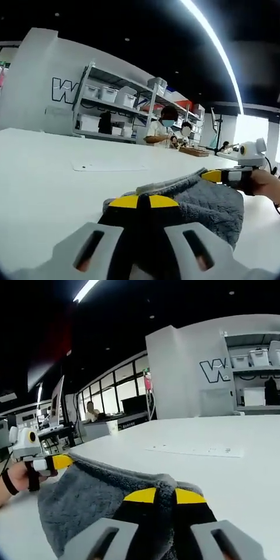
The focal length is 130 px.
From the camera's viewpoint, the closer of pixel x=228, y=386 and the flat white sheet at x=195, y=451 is the flat white sheet at x=195, y=451.
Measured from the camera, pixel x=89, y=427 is 9ft away.
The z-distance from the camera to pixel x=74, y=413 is 18ft.
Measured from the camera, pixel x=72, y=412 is 18ft away.
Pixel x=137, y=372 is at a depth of 13ft.
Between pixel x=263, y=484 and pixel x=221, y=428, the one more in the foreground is pixel x=263, y=484.
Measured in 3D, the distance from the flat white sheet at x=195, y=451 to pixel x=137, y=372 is 13ft.
